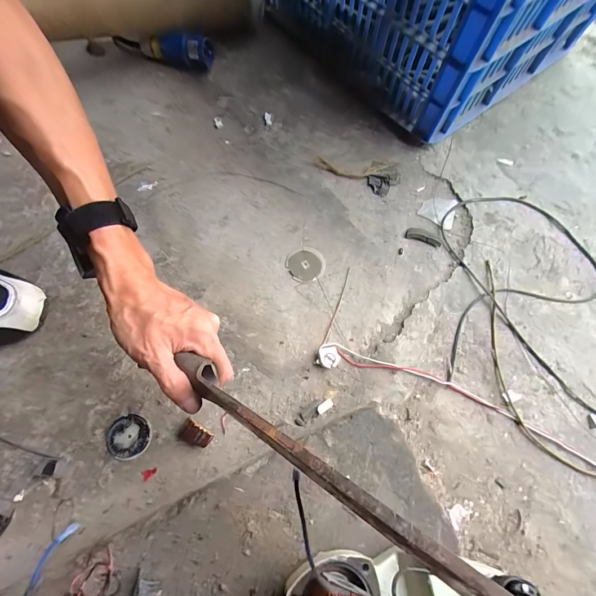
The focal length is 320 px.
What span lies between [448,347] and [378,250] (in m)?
0.17

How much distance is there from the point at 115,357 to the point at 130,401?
64mm

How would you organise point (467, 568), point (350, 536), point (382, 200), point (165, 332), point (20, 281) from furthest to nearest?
point (382, 200) > point (20, 281) > point (350, 536) > point (165, 332) > point (467, 568)

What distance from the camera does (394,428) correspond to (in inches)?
14.04

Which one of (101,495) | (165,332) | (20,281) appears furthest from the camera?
(20,281)

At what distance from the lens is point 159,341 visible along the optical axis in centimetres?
25.8

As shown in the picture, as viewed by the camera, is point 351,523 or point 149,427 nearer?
point 351,523

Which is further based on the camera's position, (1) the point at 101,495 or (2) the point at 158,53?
(2) the point at 158,53

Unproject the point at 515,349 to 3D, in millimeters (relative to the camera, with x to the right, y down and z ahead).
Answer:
(301, 71, 443)

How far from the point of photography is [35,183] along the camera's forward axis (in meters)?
0.51

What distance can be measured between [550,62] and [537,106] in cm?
11.2

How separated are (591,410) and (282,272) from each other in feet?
1.48

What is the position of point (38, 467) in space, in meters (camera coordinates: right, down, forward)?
(-0.301, 0.197, 0.371)

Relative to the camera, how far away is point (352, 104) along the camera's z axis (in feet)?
1.86

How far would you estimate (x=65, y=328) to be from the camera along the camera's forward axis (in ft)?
1.43

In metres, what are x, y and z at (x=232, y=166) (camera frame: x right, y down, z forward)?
(-0.107, -0.217, 0.527)

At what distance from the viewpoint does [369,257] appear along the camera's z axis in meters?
0.48

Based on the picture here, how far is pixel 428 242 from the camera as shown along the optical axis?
48.8 cm

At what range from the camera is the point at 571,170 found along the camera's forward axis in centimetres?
55.2

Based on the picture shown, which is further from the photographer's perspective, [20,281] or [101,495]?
[20,281]

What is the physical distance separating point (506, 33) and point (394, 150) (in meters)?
0.19

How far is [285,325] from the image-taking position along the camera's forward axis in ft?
1.45

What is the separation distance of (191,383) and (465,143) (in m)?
0.59
